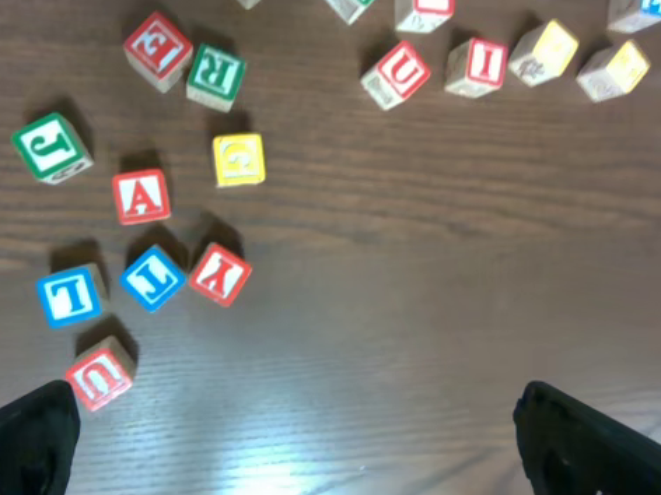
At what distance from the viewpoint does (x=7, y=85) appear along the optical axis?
26.6cm

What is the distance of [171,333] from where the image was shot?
1.001ft

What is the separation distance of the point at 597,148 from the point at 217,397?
0.37 m

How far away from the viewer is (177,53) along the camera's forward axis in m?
0.27

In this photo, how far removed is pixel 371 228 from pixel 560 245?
17.2 cm

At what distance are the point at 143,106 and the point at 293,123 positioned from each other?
0.10 meters

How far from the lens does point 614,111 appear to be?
40.7 cm

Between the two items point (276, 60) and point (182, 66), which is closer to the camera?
point (182, 66)

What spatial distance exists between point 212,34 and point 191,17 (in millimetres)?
17

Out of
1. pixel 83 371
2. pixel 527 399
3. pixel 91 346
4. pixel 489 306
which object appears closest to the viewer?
pixel 527 399

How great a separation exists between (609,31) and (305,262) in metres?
0.33

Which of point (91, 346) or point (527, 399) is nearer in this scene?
point (527, 399)

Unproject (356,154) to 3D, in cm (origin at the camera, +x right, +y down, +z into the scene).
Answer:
(1.8, -6.9, 33.8)

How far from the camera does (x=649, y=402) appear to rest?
1.444 ft

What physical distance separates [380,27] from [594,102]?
0.20 metres

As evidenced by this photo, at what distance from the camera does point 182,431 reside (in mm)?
311

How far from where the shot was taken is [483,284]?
0.38 meters

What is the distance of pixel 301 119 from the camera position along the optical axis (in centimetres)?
32.4

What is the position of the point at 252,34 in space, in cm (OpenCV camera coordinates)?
(-5.4, -14.8, 31.0)

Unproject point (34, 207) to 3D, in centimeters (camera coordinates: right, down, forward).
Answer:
(-18.9, -2.6, 27.4)

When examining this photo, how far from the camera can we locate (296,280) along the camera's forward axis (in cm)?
33.0

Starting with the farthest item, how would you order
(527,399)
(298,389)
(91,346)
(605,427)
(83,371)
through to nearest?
(298,389), (91,346), (83,371), (527,399), (605,427)

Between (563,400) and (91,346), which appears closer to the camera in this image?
(563,400)
